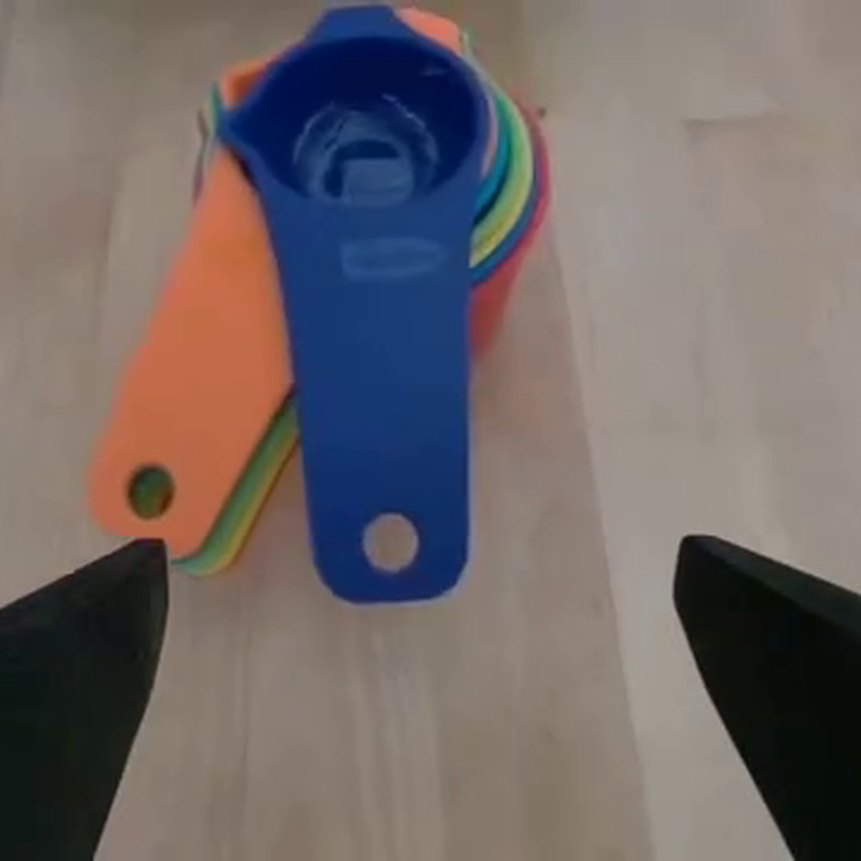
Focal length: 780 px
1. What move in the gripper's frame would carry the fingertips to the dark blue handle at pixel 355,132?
0.008 m to the left / 0.059 m up / 0.097 m forward
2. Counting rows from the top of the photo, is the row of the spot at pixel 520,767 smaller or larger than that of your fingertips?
larger
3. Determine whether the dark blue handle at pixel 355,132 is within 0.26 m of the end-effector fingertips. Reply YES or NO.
YES
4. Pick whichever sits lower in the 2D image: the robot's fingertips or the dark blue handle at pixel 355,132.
the robot's fingertips
